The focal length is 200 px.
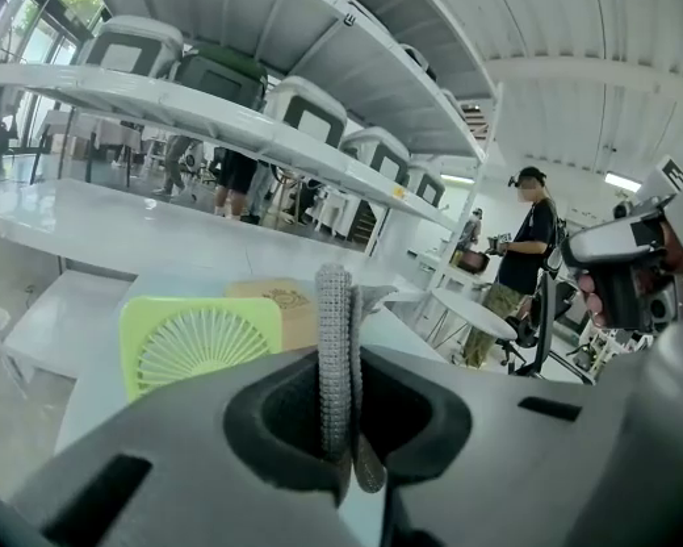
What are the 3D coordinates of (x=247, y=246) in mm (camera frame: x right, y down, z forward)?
(-351, -95, 692)

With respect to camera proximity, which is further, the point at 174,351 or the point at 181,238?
the point at 181,238

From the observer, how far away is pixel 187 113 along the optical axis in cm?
25.8

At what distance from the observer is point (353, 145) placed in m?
0.709

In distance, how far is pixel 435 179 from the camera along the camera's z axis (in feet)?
3.051

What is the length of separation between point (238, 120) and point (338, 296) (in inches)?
17.92

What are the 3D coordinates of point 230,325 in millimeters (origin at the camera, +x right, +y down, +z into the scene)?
(-91, 45, 151)

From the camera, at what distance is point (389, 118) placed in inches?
34.68

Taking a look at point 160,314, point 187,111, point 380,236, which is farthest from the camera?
point 380,236

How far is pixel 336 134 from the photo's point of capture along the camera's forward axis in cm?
63.0

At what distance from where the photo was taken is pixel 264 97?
1.548 ft

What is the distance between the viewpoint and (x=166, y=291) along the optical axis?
0.300 m

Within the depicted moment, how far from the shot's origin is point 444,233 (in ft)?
14.473

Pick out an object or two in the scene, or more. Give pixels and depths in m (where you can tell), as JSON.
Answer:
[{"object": "folded grey cloth", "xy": [334, 334], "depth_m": 0.080}, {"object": "person", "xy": [527, 246]}, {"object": "fan", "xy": [200, 341], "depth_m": 0.134}]

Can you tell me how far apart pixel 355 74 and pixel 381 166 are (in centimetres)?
41.4

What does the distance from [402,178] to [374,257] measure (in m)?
0.764

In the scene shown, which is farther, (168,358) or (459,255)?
(459,255)

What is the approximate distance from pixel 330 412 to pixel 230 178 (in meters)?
2.146
